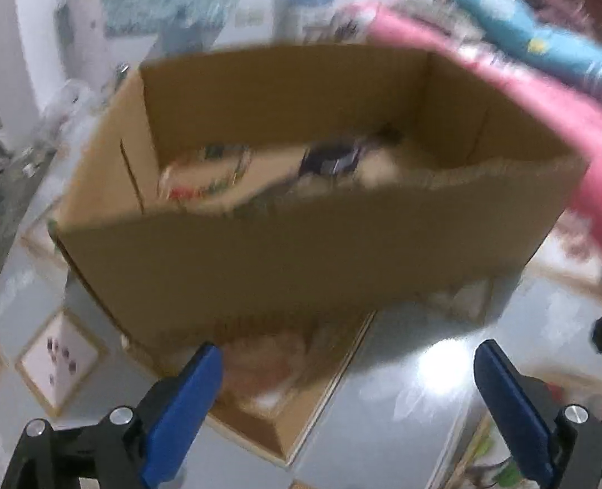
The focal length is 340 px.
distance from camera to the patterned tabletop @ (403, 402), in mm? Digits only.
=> 176
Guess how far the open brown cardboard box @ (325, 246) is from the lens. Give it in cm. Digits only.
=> 15
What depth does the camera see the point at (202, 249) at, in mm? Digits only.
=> 135
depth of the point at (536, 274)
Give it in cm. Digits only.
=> 24
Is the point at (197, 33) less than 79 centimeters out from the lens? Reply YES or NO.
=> NO
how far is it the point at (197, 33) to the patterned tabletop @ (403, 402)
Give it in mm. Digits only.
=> 2149
